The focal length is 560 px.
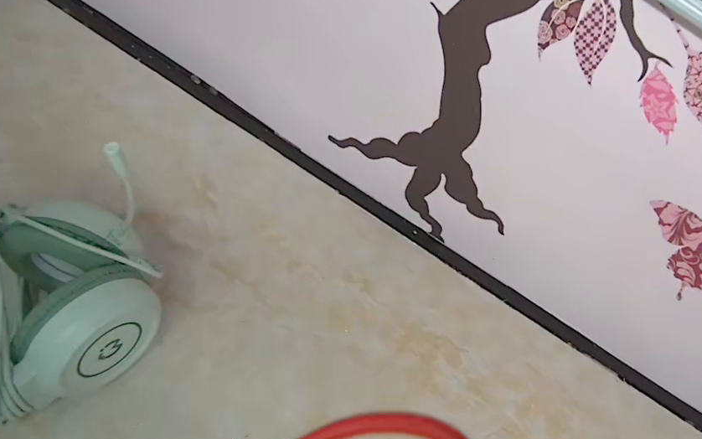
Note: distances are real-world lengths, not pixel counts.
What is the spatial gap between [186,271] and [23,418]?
16.8 centimetres

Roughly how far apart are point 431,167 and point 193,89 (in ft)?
1.066

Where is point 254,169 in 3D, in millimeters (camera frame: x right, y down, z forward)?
(-107, -59, 730)

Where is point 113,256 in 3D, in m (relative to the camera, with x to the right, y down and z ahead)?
(-0.183, 0.027, 0.524)

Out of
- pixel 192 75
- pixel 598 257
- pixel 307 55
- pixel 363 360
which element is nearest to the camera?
pixel 363 360

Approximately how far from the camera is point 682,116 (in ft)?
1.647

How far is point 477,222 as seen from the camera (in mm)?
719

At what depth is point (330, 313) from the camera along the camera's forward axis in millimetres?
643

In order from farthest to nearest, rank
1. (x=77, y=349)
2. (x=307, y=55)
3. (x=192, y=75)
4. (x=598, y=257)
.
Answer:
(x=192, y=75), (x=307, y=55), (x=598, y=257), (x=77, y=349)

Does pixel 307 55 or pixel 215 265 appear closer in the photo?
pixel 215 265

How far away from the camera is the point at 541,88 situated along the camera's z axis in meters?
0.569

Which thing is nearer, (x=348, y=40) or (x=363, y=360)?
(x=363, y=360)

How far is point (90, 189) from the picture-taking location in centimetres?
66.7

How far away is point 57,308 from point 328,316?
0.807 feet

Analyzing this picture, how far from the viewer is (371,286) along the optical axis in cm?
67.3

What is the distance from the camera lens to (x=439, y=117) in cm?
66.2

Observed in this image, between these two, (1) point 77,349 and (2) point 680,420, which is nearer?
(1) point 77,349

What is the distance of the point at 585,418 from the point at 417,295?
0.799ft

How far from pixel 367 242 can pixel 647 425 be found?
40.9cm

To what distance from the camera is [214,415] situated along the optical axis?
563 millimetres

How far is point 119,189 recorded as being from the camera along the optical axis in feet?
2.211

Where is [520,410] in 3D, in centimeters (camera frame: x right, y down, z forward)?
(19.4, 20.4, 62.4)

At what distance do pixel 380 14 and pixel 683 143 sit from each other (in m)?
0.350
